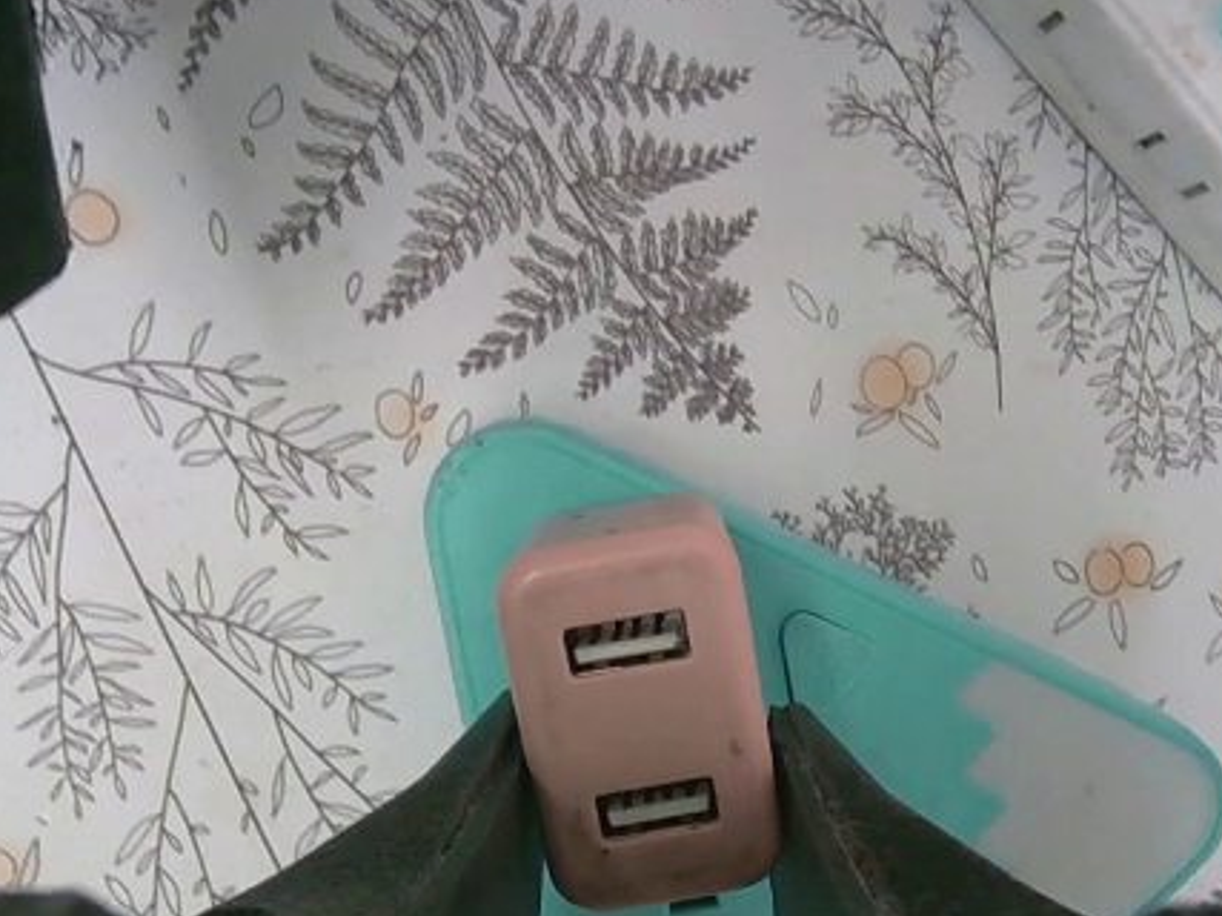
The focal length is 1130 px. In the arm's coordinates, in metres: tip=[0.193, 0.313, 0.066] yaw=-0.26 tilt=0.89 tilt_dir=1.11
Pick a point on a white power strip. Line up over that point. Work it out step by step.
White power strip: at (1111, 27)
Going straight down, the gripper lands at: (662, 724)
Error right in the image ≈ 0.086 m
Error up in the image ≈ 0.116 m
Image right, in the arm's axes = (cos(yaw), sin(yaw)) = (cos(-0.26), sin(-0.26)) = (0.966, -0.257)
Image up, in the arm's axes = (-sin(yaw), cos(yaw)) = (0.257, 0.966)
Move = error right × image right + error up × image up = 0.086 × (0.966, -0.257) + 0.116 × (0.257, 0.966) = (0.113, 0.090) m
Goal = tip + move = (0.193, 0.313) + (0.113, 0.090) = (0.306, 0.403) m
Length of the move = √(0.113² + 0.090²) = 0.144 m
Lined up already (within 0.02 m)? 0.144 ≥ 0.02, so no
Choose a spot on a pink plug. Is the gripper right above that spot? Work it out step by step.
Pink plug: at (622, 605)
Going straight down, the gripper lands at: (662, 724)
Error right in the image ≈ -0.013 m
Error up in the image ≈ 0.016 m
Image right, in the arm's axes = (cos(yaw), sin(yaw)) = (cos(-0.26), sin(-0.26)) = (0.966, -0.257)
Image up, in the arm's axes = (-sin(yaw), cos(yaw)) = (0.257, 0.966)
Move = error right × image right + error up × image up = -0.013 × (0.966, -0.257) + 0.016 × (0.257, 0.966) = (-0.008, 0.019) m
Goal = tip + move = (0.193, 0.313) + (-0.008, 0.019) = (0.185, 0.332) m
Length of the move = √((-0.008)² + 0.019²) = 0.021 m
Lined up (within 0.02 m)? 0.021 ≥ 0.02, so no
